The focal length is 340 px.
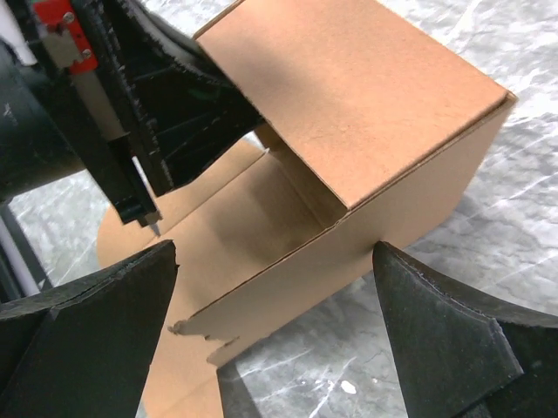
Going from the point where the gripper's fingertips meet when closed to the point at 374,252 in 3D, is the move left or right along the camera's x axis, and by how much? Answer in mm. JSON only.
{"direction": "right", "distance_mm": 44}

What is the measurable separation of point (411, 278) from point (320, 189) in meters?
0.118

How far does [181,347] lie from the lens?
224 mm

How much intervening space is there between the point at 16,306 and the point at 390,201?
104 millimetres

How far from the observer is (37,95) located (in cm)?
9.2

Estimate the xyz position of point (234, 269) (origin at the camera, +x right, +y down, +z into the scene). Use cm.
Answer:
(-3.3, 4.0, 22.1)

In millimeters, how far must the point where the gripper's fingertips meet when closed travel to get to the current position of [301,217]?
70

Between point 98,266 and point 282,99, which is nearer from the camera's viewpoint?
point 282,99

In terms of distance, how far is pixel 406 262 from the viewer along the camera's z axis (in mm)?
113

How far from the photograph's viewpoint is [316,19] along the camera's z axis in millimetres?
127

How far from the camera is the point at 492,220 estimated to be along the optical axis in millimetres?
180

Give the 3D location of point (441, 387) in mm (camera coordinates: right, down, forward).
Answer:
(38, 44, 83)

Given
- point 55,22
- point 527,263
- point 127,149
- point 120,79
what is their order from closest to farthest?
point 55,22
point 120,79
point 127,149
point 527,263

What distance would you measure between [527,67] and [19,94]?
0.238m

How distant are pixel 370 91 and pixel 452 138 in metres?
0.029

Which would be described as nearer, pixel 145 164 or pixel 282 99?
pixel 282 99

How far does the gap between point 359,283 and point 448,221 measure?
0.060 m

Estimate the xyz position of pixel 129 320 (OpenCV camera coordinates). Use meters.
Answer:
(-0.048, 0.035, 0.105)

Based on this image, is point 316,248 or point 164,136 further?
point 164,136

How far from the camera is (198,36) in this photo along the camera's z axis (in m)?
0.146

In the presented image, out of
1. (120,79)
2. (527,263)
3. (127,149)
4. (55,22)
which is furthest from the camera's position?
(527,263)

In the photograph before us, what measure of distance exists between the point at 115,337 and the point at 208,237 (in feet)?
0.455

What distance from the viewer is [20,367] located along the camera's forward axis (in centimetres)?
6.3

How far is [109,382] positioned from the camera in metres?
0.094

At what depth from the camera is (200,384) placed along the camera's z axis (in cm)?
21.4

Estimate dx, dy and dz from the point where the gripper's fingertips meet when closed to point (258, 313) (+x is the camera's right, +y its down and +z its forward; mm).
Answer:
(-7, 31, 9)

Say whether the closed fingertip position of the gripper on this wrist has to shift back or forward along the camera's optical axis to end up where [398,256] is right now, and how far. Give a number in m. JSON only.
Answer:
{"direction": "back", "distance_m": 0.029}
